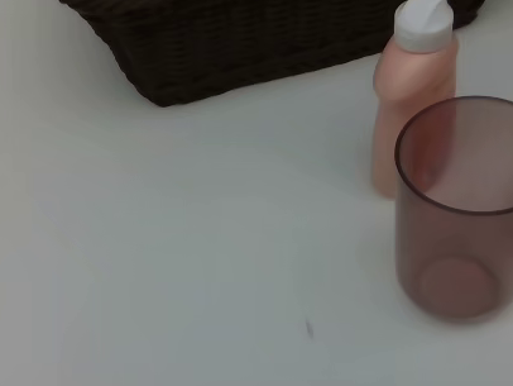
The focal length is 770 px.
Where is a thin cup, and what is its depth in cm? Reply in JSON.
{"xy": [480, 160], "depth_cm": 37.7}
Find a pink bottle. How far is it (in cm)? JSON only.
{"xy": [416, 72], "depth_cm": 38.5}
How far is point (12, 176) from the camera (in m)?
0.477
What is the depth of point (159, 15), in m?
0.442
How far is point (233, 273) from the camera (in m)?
0.426
